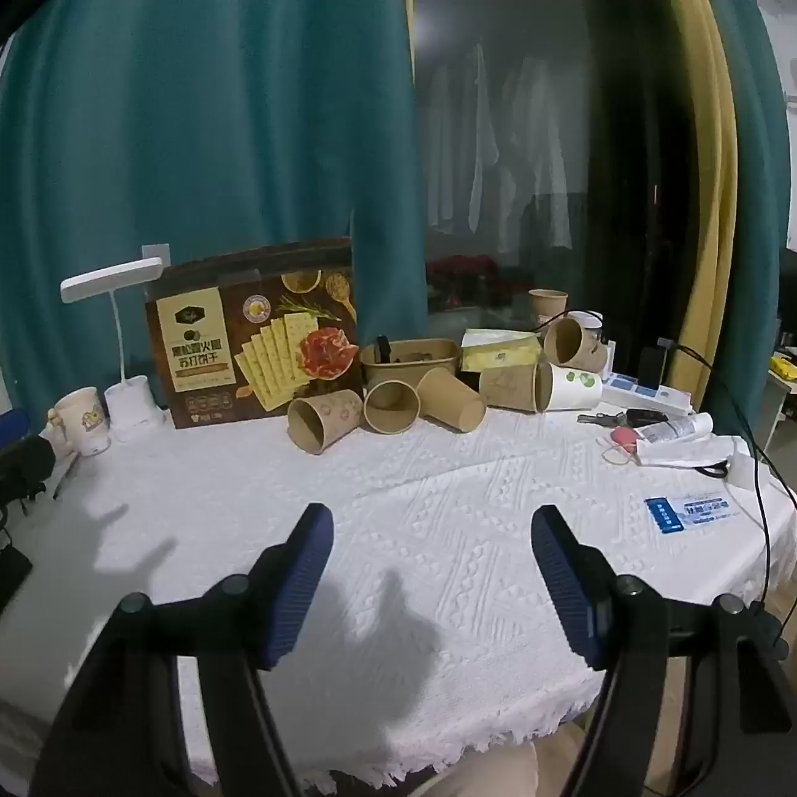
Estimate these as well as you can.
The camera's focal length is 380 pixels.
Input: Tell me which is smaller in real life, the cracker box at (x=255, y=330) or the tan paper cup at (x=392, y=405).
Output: The tan paper cup
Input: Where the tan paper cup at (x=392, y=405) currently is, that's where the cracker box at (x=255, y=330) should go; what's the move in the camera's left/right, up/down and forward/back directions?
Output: Right: 19.9 cm; down: 10.8 cm; forward: 2.4 cm
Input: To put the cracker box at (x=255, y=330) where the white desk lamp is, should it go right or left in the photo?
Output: Left
